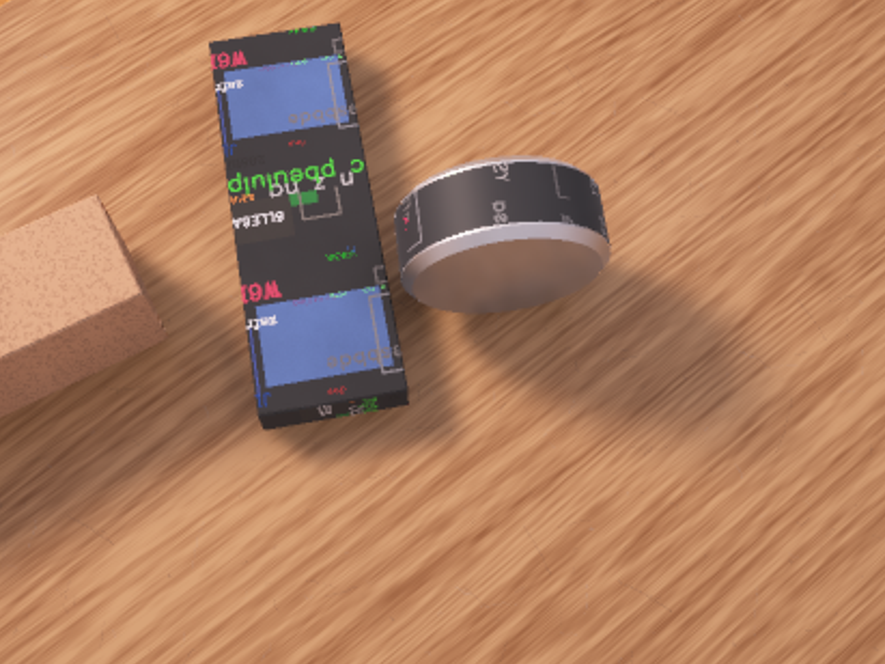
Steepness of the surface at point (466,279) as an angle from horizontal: 90 deg
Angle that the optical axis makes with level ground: 71 deg
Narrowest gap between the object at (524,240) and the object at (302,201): 0.9 centimeters
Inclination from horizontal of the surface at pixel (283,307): 0 deg
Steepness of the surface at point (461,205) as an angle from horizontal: 25 deg
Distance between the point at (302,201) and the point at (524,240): 11.5 centimeters
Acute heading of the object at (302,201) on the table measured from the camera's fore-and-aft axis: 14 deg
